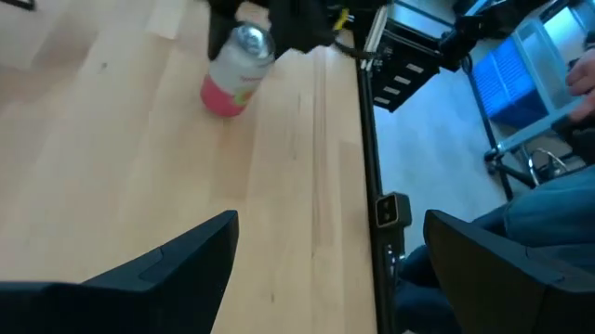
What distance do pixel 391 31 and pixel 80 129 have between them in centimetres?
64.0

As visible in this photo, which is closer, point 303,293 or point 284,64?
point 303,293

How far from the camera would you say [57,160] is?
1.086 ft

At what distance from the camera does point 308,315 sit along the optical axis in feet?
1.20

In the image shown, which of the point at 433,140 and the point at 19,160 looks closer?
the point at 19,160

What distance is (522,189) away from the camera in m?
2.04

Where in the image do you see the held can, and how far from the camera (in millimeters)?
(233, 78), 354 millimeters

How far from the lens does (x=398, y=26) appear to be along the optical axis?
697 mm

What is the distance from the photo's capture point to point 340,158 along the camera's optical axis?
19.36 inches

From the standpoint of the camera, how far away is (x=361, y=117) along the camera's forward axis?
559 mm

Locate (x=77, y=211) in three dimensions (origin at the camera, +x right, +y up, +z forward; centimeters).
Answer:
(-23.7, -4.5, 31.8)

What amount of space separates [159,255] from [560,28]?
10.942 feet

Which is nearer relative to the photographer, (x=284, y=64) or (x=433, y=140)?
(x=284, y=64)

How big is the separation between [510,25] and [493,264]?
0.67 m

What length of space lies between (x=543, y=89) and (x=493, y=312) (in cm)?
259.0

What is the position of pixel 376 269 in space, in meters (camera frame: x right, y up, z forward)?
(0.109, -0.141, 0.427)

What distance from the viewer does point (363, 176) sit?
49.3cm

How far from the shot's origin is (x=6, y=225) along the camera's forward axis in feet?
0.95
